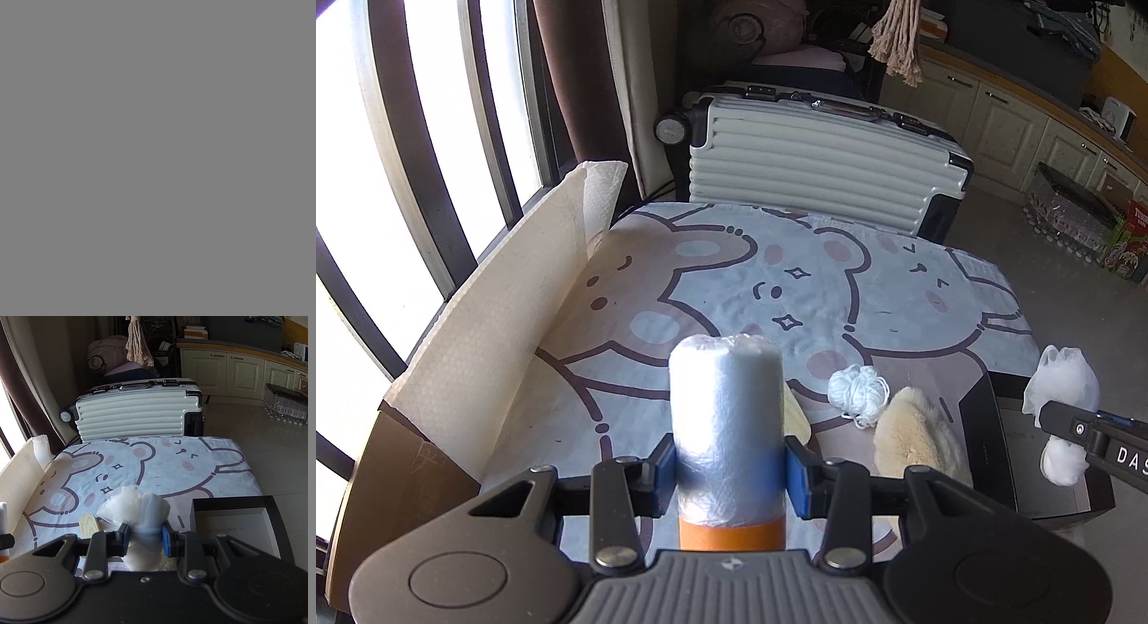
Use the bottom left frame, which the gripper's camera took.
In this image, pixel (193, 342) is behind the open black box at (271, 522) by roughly 28.3 in.
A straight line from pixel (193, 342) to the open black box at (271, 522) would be 51.1 in long.
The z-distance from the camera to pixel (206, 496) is 17.3 in.
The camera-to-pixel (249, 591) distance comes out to 1.6 in.
